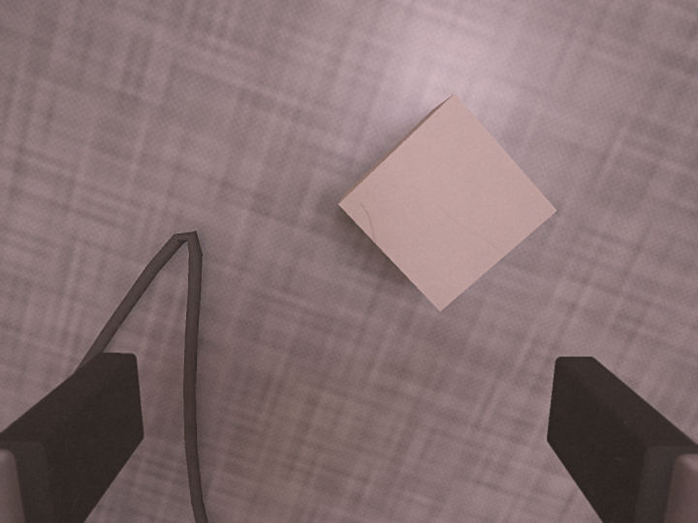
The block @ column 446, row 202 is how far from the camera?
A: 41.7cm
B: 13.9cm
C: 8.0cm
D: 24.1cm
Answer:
B
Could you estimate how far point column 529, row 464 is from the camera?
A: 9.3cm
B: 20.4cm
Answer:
B
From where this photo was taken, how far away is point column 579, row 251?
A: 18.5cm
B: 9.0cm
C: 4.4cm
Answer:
A
